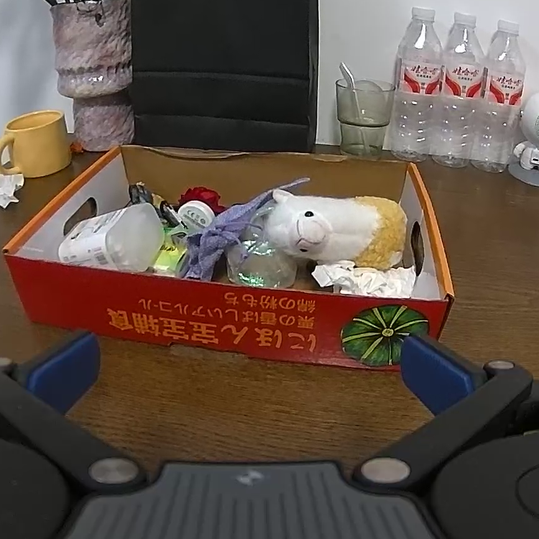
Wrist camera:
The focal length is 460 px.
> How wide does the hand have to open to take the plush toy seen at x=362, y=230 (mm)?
about 49 millimeters
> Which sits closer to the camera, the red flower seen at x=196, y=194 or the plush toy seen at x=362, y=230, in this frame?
the plush toy
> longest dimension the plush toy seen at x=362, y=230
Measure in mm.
about 114 millimeters
